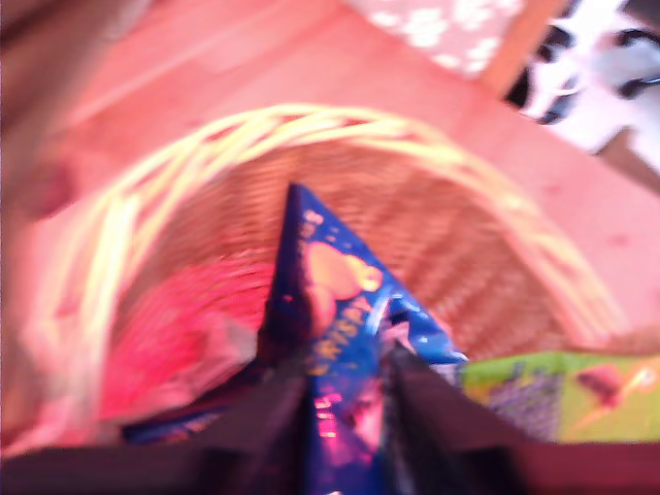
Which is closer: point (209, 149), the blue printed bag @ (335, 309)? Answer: the blue printed bag @ (335, 309)
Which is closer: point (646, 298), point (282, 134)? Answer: point (282, 134)
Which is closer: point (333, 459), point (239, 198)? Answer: point (333, 459)
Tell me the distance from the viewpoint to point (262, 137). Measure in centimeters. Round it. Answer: 17 cm
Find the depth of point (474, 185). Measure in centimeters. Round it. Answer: 18 cm
